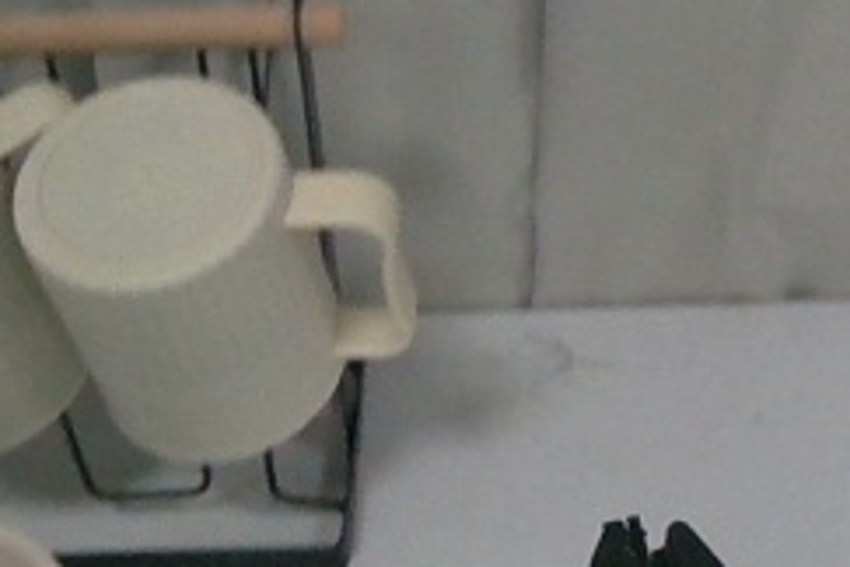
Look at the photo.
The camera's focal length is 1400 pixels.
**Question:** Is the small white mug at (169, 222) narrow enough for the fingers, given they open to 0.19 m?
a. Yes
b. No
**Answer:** a

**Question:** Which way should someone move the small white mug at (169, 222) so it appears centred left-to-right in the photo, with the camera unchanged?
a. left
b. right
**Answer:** b

